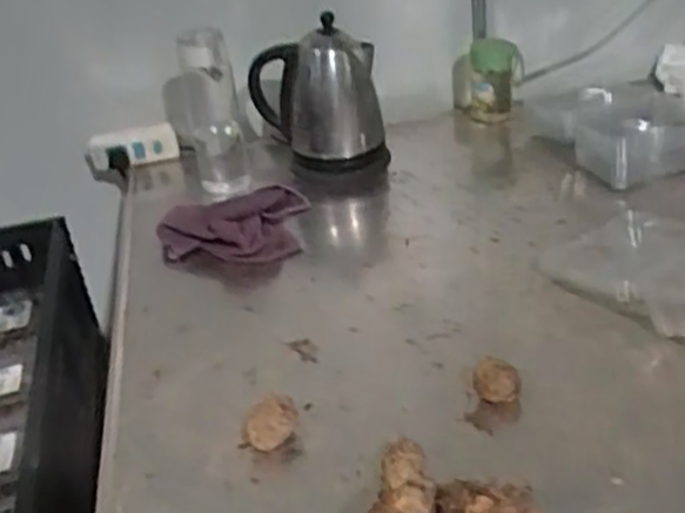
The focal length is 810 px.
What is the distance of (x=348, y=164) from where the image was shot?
1144 mm

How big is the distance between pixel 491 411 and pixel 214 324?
0.349 metres

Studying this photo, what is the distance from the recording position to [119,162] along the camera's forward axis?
1.275m

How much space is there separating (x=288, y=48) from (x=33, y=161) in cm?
44.1

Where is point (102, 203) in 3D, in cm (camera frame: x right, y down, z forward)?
(-37.5, -8.3, 129.0)

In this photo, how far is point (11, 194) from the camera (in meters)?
1.284

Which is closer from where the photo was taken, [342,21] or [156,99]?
[342,21]

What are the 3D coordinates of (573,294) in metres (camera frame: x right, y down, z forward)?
(0.258, 0.042, 0.887)

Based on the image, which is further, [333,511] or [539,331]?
[539,331]

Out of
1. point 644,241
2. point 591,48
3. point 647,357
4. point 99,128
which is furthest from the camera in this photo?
point 591,48

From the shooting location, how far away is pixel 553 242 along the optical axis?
980 millimetres

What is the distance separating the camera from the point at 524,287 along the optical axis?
92.5 cm

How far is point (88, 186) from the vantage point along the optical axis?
129.0cm

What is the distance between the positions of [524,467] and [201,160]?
0.693 metres

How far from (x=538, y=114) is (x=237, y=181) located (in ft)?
1.538

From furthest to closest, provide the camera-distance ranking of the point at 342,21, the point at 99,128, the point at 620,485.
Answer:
the point at 99,128 → the point at 342,21 → the point at 620,485

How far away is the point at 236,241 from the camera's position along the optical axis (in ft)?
3.322

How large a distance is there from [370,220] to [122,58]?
0.457m

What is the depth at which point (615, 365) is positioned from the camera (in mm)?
783

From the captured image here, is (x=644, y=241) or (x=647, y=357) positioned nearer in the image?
(x=647, y=357)

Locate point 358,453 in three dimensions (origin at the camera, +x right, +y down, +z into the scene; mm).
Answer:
(15, 179, 735)

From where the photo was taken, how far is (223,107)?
114.9 cm

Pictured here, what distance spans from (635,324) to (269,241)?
1.474 ft
